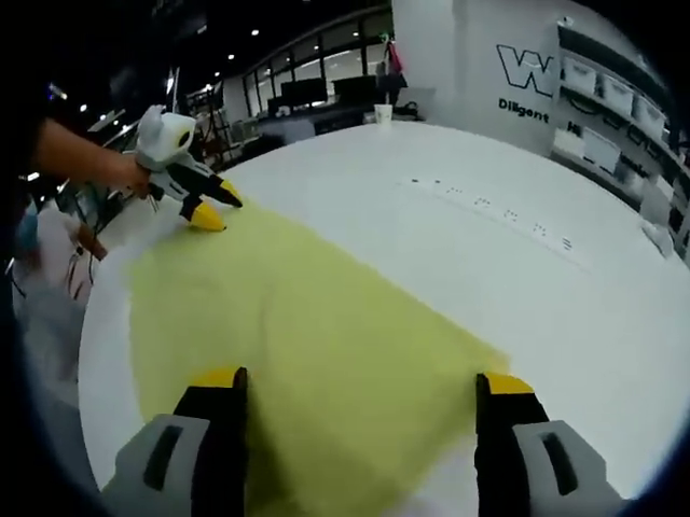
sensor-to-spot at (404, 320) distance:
14.7 cm.
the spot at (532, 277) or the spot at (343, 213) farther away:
The spot at (343, 213).
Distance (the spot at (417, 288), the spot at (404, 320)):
3.2 cm.
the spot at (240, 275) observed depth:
19.1 cm.
